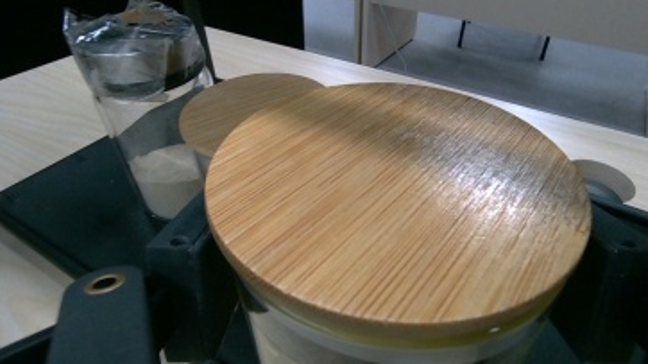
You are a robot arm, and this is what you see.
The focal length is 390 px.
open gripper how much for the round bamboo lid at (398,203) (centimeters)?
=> A gripper closing on the round bamboo lid at (398,203) needs an opening of about 5.4 centimetres.
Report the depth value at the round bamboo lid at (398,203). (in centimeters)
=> The round bamboo lid at (398,203) sits 5.6 centimetres from the camera.
